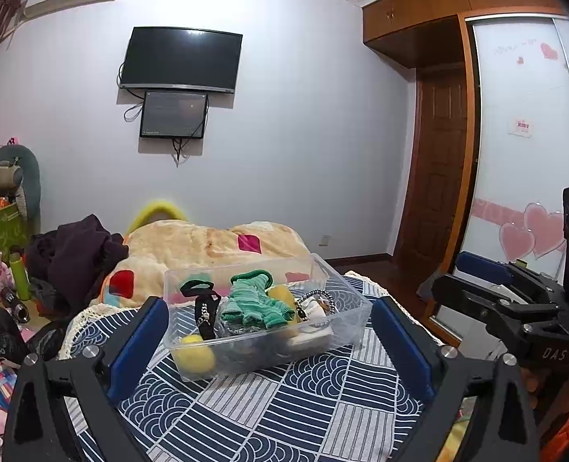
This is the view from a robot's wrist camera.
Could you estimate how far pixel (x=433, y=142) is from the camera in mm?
The camera is separated from pixel (x=433, y=142) by 1924 mm.

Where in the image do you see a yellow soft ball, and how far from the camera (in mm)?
(x=193, y=355), 231 mm

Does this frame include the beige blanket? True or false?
true

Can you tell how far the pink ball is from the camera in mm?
This image doesn't seem to have a pink ball in it.

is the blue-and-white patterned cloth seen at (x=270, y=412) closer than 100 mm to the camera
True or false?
false

